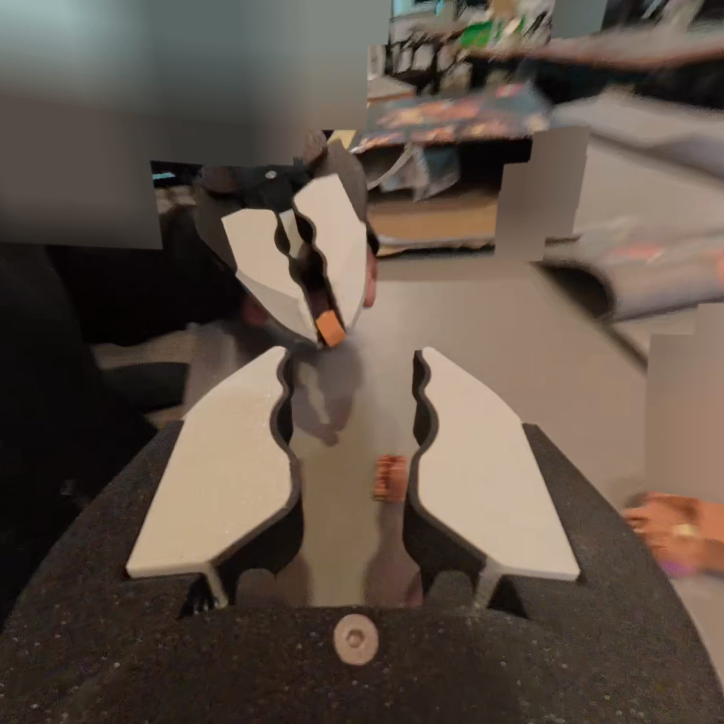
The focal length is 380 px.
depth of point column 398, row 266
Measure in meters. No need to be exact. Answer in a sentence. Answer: The range from the camera to point column 398, row 266 is 0.38m.
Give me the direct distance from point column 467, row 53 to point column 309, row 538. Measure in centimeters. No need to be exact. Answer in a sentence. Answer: The segment joining point column 467, row 53 and point column 309, row 538 has a length of 402cm.
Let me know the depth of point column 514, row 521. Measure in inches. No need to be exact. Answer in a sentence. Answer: The range from the camera to point column 514, row 521 is 3in.
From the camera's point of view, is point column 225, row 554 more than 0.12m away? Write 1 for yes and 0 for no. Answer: 0
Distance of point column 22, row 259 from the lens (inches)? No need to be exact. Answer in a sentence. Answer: In camera coordinates, point column 22, row 259 has a depth of 8in.
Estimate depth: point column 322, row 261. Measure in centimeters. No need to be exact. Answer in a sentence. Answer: Point column 322, row 261 sits 17cm from the camera.
